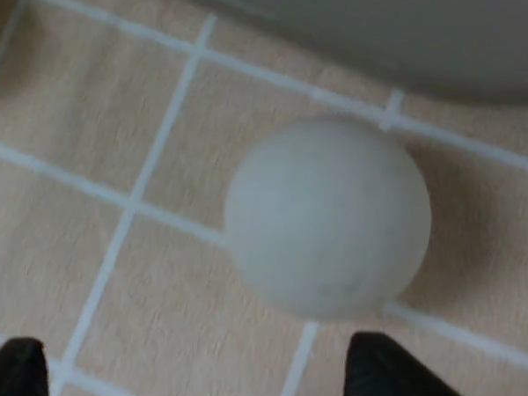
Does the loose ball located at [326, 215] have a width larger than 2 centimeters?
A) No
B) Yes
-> B
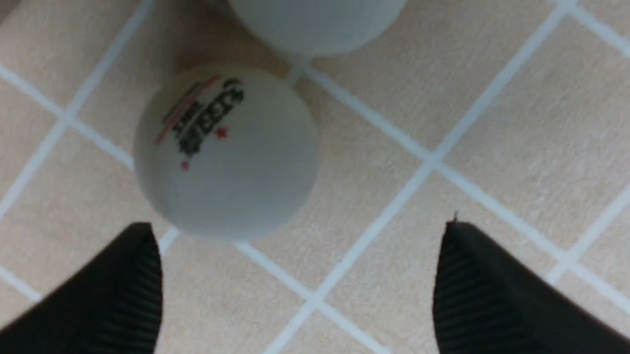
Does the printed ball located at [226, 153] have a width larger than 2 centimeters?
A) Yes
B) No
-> A
